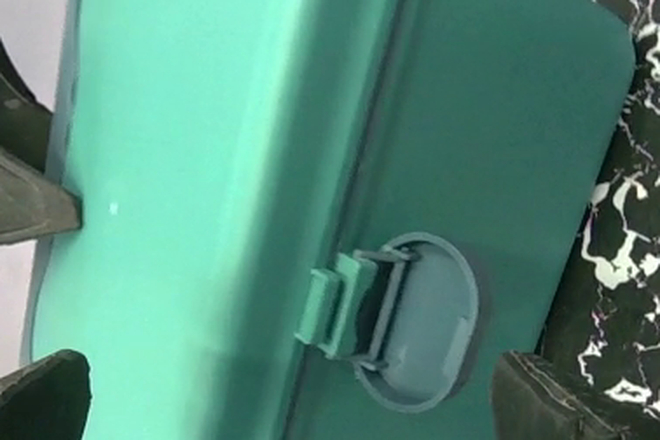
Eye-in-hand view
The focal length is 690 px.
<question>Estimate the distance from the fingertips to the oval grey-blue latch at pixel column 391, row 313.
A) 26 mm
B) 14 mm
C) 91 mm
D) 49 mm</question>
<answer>D</answer>
